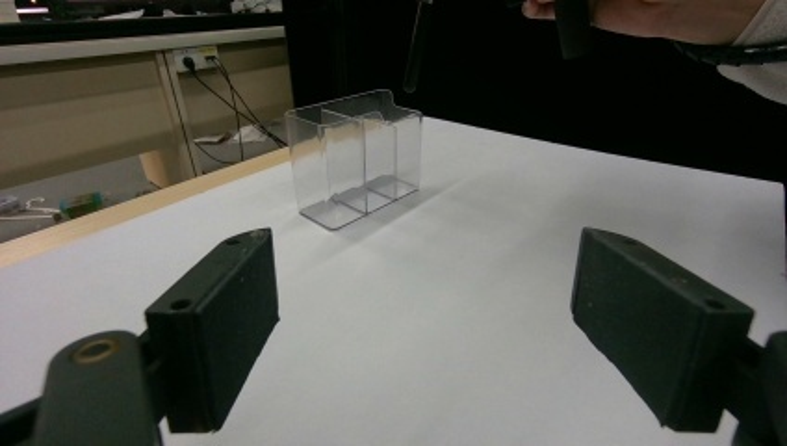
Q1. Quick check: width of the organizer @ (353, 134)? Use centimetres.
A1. 13.0

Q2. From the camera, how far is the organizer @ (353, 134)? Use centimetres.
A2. 34.6

